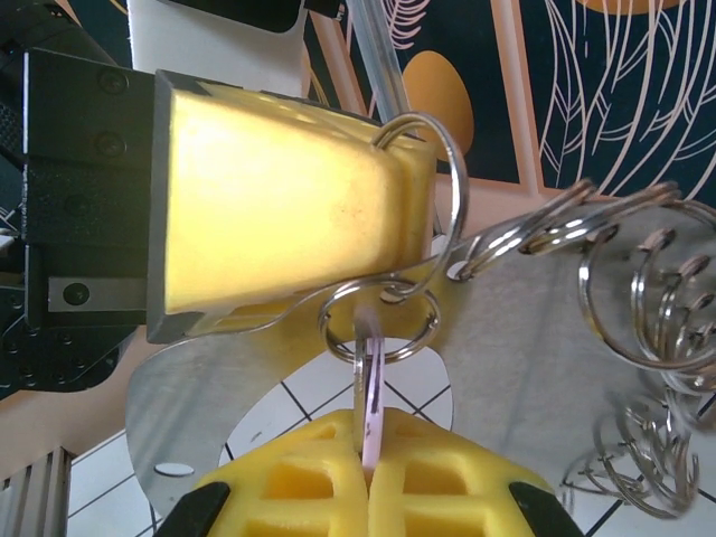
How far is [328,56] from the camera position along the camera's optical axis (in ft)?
2.323

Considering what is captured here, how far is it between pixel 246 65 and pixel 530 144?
0.551 metres

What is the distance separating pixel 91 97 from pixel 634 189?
557 millimetres

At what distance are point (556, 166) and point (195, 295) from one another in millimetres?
604

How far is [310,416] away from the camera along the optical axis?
1.786ft

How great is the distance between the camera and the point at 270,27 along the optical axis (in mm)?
125

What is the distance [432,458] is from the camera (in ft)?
0.231

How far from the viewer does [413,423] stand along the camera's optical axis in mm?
82

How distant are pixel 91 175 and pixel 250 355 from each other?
2.29 inches

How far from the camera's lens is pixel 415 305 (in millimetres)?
86

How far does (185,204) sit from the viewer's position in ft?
0.209

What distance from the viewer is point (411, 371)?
1.817 ft

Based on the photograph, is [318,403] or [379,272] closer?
[379,272]

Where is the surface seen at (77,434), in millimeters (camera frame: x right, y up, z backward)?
(-427, -246, -667)

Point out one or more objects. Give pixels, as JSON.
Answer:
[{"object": "pale pink key", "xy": [371, 382]}, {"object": "keyring", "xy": [587, 298]}, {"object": "small split ring", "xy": [379, 322]}]

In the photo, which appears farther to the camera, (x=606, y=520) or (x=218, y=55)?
(x=606, y=520)

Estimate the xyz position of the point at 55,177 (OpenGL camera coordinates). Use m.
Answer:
(-0.071, 0.022, -0.103)

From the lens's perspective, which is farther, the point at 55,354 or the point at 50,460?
the point at 50,460
